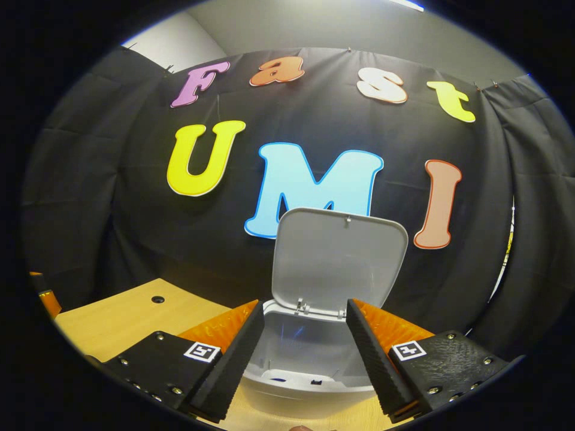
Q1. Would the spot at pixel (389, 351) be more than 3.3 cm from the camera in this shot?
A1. yes

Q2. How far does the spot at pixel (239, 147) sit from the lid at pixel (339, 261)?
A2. approx. 47.3 cm

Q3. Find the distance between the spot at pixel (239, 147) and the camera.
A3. approx. 53.7 cm

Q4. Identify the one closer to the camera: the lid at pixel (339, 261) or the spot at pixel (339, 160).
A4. the lid at pixel (339, 261)

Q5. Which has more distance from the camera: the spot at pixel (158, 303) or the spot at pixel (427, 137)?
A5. the spot at pixel (158, 303)

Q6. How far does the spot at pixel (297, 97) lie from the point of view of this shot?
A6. approx. 50.8 cm

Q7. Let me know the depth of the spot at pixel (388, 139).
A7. approx. 44.5 cm

